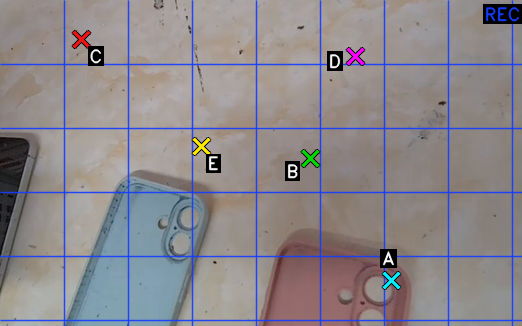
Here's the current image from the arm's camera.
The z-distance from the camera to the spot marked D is 27.3 cm.
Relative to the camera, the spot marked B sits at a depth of 25.3 cm.
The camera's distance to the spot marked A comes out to 21.9 cm.
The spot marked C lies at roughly 32.1 cm from the camera.
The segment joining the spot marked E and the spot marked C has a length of 16.1 cm.
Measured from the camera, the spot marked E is 26.7 cm away.
